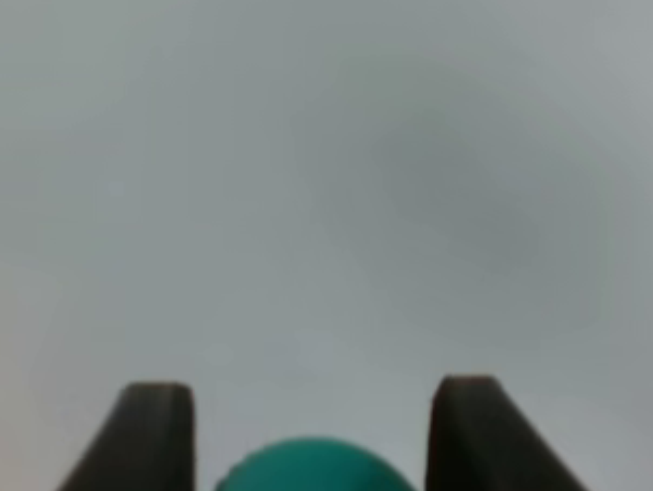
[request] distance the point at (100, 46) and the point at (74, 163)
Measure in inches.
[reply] roughly 2.1 inches
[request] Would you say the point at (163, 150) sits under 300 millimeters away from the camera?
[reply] no
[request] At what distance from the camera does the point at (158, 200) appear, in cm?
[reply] Its depth is about 44.7 centimeters.
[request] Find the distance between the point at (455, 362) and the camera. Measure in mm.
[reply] About 454 millimeters from the camera.
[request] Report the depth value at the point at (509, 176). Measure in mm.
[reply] About 504 millimeters from the camera.
